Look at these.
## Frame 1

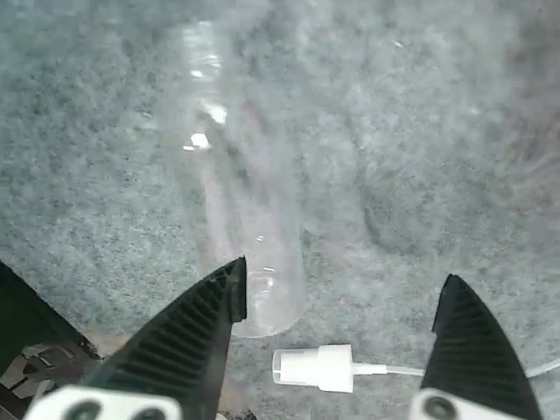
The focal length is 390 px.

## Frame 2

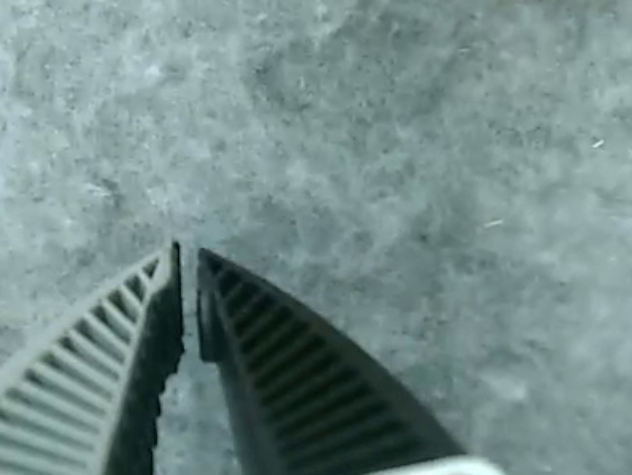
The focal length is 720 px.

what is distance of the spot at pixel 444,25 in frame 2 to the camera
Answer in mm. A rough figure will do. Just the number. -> 192
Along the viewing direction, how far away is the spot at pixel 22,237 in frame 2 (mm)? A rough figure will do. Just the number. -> 168
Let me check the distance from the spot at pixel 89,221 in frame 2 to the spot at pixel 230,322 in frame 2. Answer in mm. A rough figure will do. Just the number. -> 70
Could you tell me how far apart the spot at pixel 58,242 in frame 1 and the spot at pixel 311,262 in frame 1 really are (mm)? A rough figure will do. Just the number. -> 119
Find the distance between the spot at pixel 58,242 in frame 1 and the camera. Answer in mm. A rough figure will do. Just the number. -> 184
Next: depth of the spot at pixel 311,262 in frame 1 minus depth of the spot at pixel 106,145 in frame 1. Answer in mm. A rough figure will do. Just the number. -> 26
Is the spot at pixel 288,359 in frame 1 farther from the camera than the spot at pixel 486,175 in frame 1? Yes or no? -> Yes.
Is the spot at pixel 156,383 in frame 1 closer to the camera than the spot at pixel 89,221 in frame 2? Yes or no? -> Yes.
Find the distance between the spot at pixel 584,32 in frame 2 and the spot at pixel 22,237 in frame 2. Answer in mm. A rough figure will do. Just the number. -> 157
